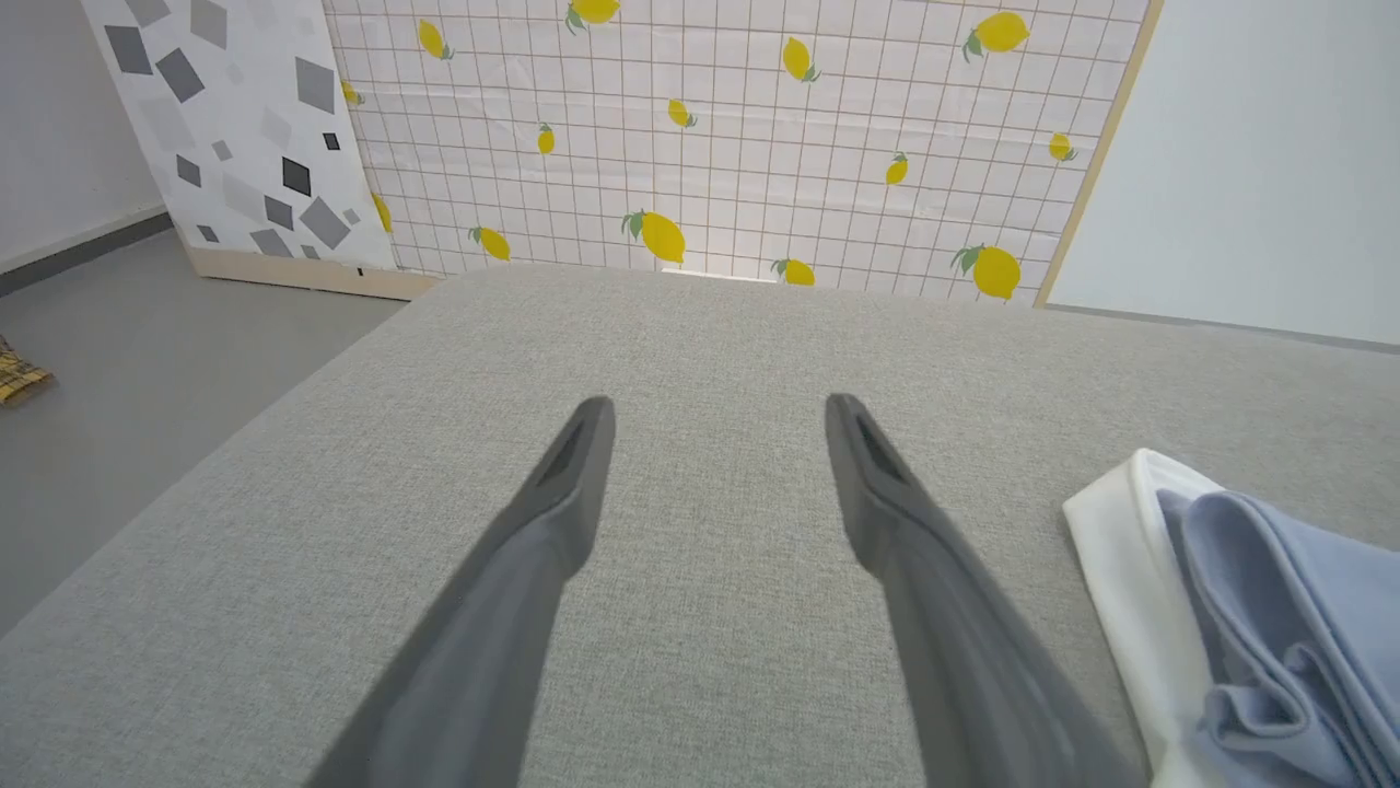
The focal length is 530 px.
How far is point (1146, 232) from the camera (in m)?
1.014
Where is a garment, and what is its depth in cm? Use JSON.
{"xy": [1258, 591], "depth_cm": 16.4}
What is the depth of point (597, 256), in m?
1.052
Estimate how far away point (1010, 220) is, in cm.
88.7
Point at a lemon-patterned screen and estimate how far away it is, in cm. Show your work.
Position in the image: (710, 132)
Edges: (361, 150), (1093, 150)
Apparent size = 1093 - 361 = 732 px
Actual size ~ 128.3 cm
Distance = focal length * actual size / apparent size = 530 * 128.3 / 732 = 92.9 cm
